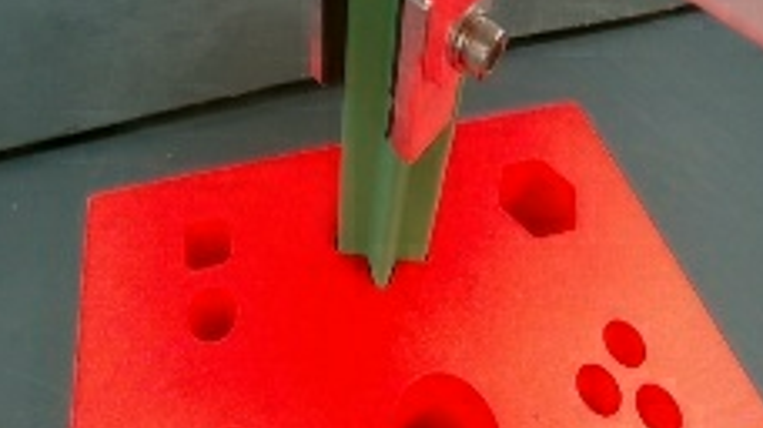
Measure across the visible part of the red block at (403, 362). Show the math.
Actual size ≈ 23.1 cm
Edge pixels: (78, 362), (734, 362)
Size in the image = 734 − 78 = 656 px
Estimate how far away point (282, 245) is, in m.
0.21
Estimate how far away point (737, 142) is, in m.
0.33
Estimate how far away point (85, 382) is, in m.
0.17
